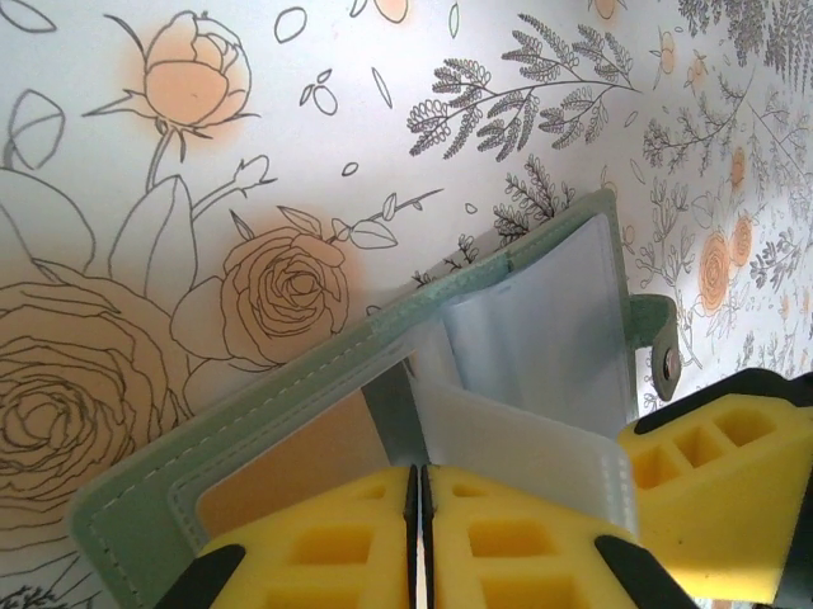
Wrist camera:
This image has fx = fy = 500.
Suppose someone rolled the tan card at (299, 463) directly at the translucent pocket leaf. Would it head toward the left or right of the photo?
Right.
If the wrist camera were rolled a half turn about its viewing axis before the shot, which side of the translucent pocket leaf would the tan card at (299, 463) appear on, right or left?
Right.
